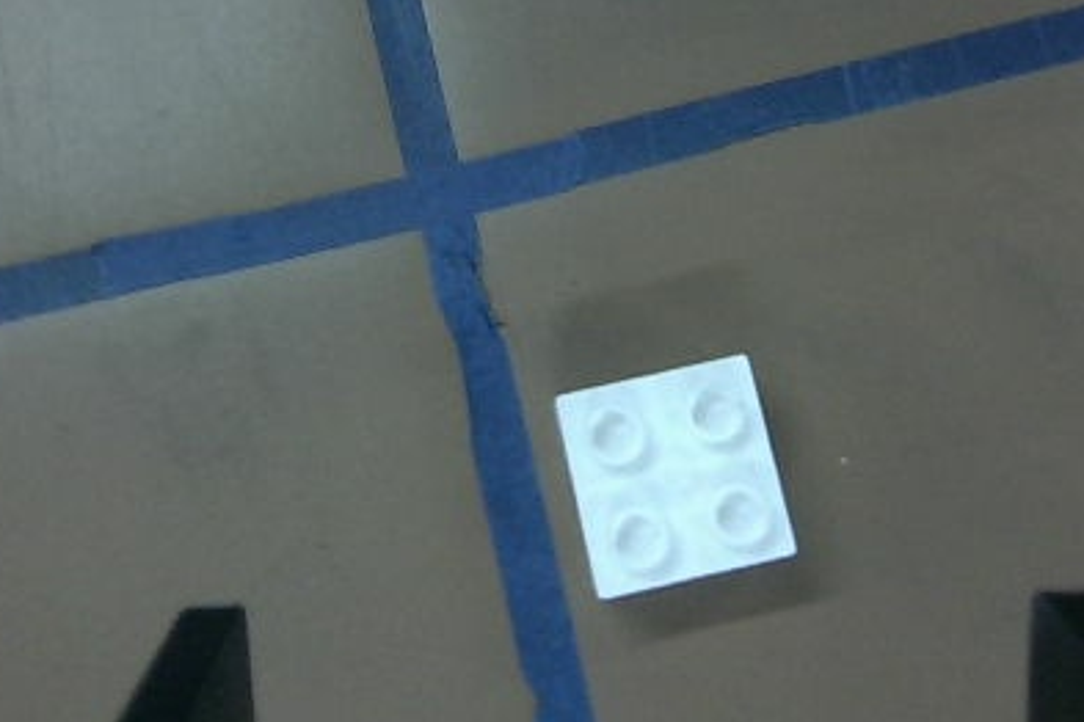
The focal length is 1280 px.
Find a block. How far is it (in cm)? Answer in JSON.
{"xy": [677, 486], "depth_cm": 20.3}
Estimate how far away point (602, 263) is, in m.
0.23
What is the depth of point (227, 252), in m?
0.23
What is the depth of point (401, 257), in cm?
22.9
